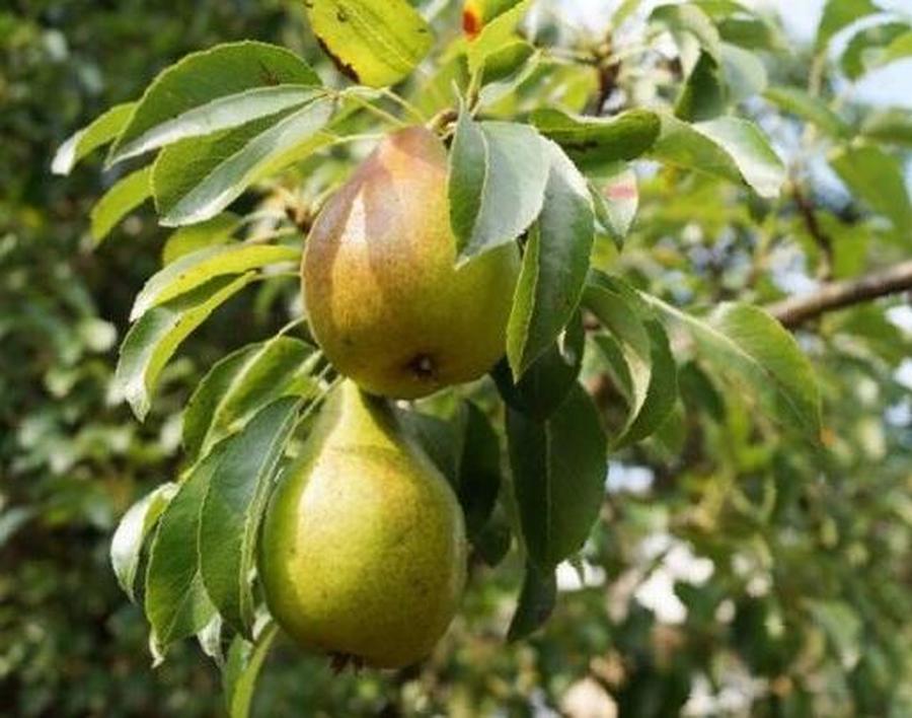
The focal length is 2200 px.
Need to know the nearer one: the pear located at (364, 540) or the point at (865, 133). Answer in a sentence.
=> It's the pear located at (364, 540).
Please give distance of the pear located at (364, 540) from the green leaf located at (242, 510). Tell me briefly.
=> Somewhere around 4.3 cm.
what depth is the green leaf located at (242, 510) at
Answer in a sentence.
=> I'd estimate 70.7 cm.
Would you say the point at (780, 397) is behind the point at (435, 253), depth-wise, from the camera's view? (yes/no)
=> Yes.
